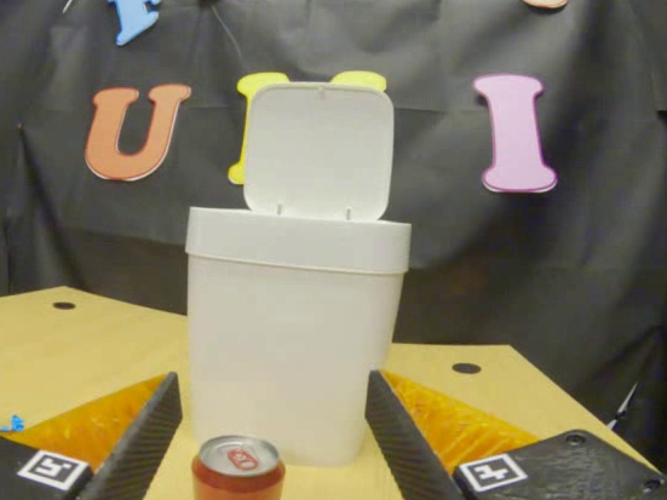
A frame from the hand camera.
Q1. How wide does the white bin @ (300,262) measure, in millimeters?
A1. About 176 mm.

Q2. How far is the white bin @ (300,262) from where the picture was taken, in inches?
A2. About 11.8 in.

